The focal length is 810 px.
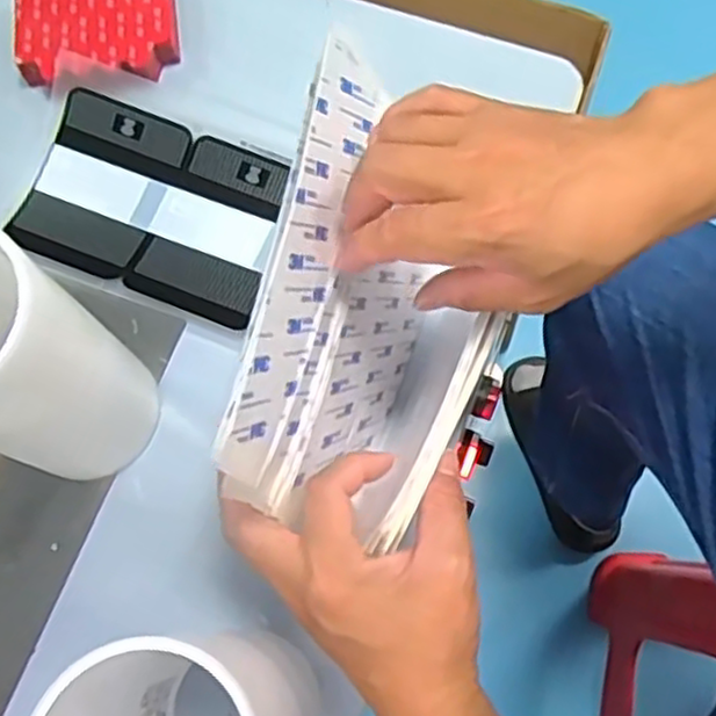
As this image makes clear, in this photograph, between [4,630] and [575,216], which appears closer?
[575,216]

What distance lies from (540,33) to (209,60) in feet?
1.378

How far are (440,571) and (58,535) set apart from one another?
0.257 metres

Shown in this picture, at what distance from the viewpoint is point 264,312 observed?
0.324 m

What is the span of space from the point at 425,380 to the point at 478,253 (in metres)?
0.181

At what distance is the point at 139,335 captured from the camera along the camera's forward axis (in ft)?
1.715

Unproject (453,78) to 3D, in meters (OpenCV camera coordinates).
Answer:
(0.070, -0.205, 0.595)

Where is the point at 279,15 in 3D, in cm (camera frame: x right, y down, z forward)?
(-5.7, -24.8, 59.2)

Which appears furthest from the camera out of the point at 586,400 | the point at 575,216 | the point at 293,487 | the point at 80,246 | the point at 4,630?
the point at 586,400

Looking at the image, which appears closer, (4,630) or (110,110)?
(4,630)

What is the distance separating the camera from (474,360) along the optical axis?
14.84 inches

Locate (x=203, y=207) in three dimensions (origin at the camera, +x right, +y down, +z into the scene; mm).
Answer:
(-104, -101, 550)

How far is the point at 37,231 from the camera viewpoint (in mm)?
543

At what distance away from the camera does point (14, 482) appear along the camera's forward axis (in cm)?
49.5

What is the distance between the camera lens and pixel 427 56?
59.0 cm

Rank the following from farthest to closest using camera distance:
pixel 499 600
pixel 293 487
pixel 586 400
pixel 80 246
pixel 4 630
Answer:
pixel 499 600, pixel 586 400, pixel 80 246, pixel 4 630, pixel 293 487

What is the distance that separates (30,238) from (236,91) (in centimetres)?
17.3

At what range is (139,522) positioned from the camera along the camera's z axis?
48.4 cm

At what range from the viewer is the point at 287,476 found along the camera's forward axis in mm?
361

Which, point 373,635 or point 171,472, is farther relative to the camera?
point 171,472

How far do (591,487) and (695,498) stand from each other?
1.095ft

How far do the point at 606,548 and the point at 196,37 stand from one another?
0.757 metres

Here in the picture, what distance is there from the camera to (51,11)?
1.889 feet
